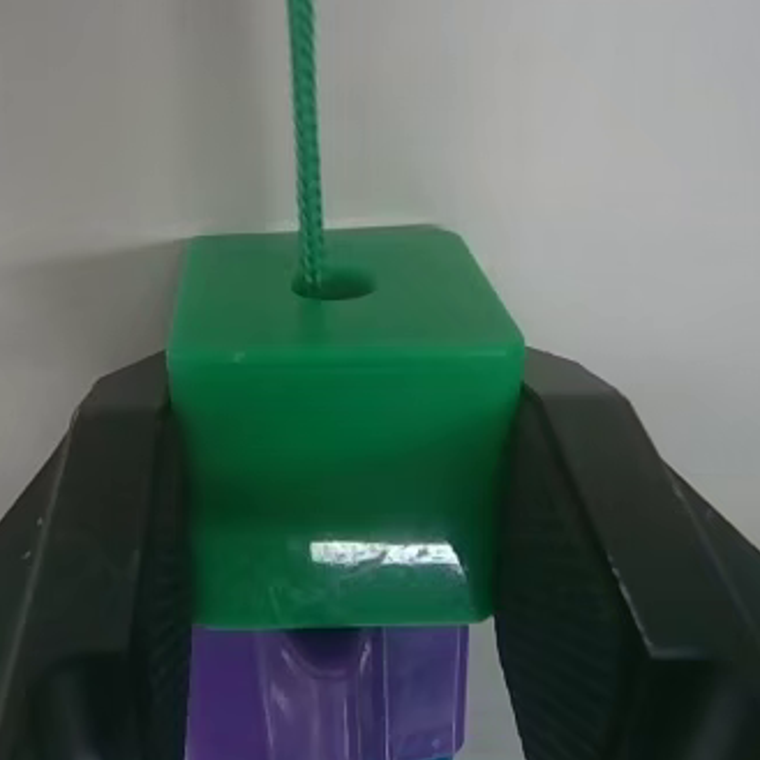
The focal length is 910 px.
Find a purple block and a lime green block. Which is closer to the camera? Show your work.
Purple block: at (301, 712), depth ≈ 9.8 cm
Lime green block: at (347, 419), depth ≈ 7.6 cm
Comparison: 7.6 < 9.8
Closer to the camera: lime green block
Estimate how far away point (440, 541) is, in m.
0.08
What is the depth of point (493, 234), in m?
0.10
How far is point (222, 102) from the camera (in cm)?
9.0
